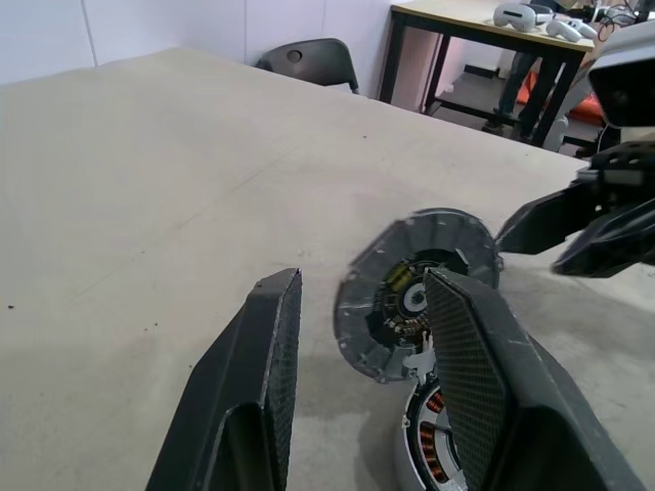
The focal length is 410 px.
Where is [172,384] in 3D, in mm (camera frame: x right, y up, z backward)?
(-84, -70, -213)

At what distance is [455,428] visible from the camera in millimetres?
83

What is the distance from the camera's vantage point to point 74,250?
11.14 inches

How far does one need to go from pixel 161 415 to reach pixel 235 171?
0.852 feet

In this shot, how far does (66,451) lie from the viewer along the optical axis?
18.0 cm

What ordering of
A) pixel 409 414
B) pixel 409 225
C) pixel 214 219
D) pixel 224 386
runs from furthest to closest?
pixel 214 219 → pixel 409 414 → pixel 409 225 → pixel 224 386

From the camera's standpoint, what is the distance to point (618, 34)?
0.701 feet

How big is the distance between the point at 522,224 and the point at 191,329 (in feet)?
0.662

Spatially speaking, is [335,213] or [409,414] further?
[335,213]

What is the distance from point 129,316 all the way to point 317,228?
0.160 m

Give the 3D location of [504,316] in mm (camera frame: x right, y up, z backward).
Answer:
(32, -12, -73)

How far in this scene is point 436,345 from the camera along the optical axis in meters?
0.099

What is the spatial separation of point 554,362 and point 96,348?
0.763 feet

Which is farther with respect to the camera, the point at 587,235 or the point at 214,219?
the point at 214,219

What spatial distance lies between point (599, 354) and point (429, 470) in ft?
0.543

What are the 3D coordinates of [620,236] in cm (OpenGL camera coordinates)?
(13.4, 0.7, -18.4)

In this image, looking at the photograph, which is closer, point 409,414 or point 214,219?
point 409,414

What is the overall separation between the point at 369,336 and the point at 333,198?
8.57 inches

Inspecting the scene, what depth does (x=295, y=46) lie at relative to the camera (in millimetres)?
992

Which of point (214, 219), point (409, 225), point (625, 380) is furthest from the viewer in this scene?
point (214, 219)

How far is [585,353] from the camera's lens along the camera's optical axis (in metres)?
0.265

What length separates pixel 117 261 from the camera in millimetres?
280

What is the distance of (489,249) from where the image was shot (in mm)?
183
